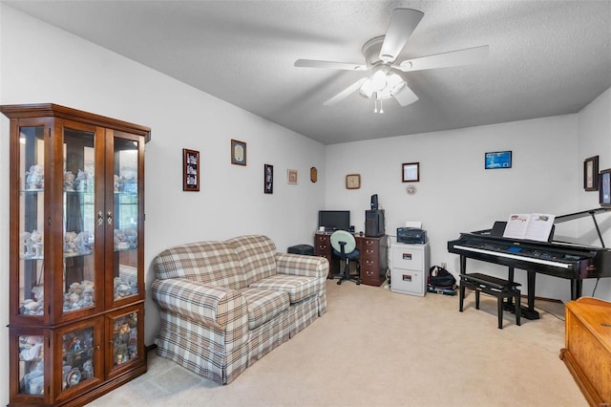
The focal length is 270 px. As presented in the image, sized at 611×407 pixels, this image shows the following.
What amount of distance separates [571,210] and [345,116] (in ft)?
10.3

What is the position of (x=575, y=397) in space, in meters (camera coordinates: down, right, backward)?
(1.28, 1.77, -1.77)

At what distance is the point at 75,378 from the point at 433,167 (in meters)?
4.65

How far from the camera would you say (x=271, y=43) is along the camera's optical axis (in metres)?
1.92

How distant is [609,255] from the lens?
7.69 feet

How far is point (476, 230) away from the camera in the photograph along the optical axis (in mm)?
3982

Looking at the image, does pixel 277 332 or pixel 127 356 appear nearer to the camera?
pixel 127 356

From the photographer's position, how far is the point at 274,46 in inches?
77.1

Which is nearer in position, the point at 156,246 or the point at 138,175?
the point at 138,175

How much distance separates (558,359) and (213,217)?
3.36 meters

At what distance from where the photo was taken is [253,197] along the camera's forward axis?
3506mm

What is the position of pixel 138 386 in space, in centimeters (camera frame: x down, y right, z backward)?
(127, -116, -188)

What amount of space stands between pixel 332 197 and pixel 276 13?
3.77 meters

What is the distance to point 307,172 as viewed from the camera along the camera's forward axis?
184 inches

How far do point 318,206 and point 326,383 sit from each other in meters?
3.33

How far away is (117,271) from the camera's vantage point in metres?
1.93

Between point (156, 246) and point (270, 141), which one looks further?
point (270, 141)

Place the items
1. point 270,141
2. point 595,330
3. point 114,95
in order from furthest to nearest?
1. point 270,141
2. point 114,95
3. point 595,330

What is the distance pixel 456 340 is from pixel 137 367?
270 centimetres

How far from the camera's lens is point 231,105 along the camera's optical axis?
315cm

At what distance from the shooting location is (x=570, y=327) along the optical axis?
84.4 inches

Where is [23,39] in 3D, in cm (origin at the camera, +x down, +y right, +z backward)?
(-102, -176, -169)

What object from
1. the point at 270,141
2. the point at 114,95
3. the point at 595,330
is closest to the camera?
the point at 595,330
